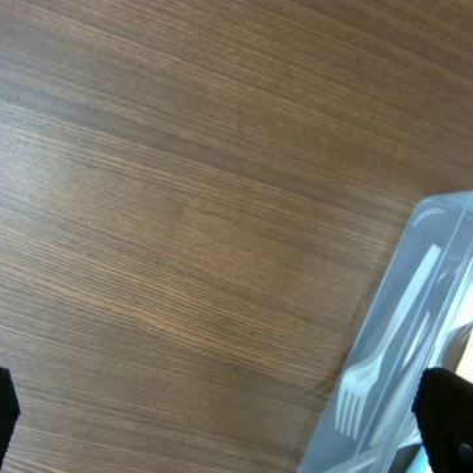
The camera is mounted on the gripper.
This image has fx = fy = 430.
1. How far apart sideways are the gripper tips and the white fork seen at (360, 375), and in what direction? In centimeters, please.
right 11.5 centimeters
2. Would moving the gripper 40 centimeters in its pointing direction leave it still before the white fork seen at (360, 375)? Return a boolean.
false
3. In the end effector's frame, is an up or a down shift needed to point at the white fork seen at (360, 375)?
down
